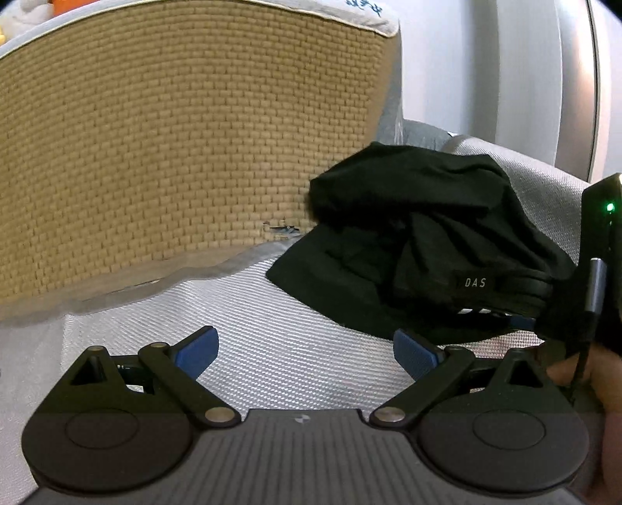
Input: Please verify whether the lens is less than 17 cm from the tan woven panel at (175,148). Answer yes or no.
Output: no
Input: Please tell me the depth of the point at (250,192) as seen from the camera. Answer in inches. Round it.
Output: around 16 in
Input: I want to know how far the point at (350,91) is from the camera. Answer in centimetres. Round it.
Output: around 41 cm
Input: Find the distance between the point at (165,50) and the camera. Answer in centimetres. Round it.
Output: around 27 cm
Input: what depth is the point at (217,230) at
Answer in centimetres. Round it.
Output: around 40 cm
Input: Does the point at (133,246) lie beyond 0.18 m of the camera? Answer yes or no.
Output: yes
